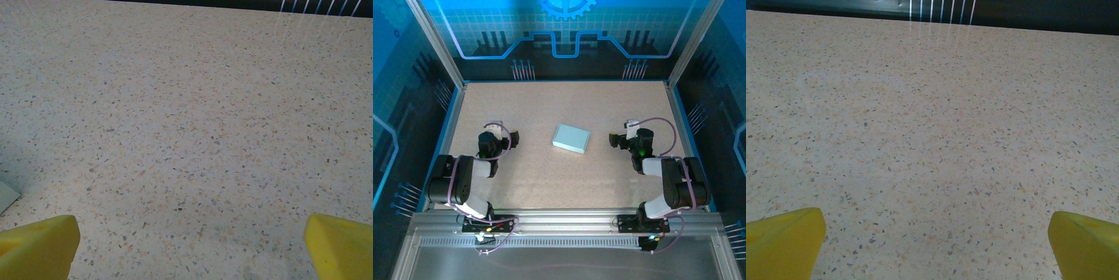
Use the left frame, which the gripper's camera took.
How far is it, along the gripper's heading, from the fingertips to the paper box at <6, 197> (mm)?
70 mm
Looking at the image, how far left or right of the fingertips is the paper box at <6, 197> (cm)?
14.3 cm to the left
